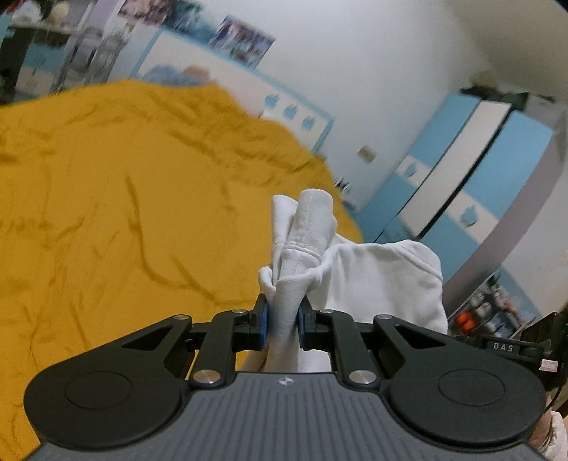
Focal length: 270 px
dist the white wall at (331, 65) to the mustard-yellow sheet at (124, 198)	6.3 feet.
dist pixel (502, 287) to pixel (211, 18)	9.3 feet.
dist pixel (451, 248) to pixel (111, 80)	9.1 feet.
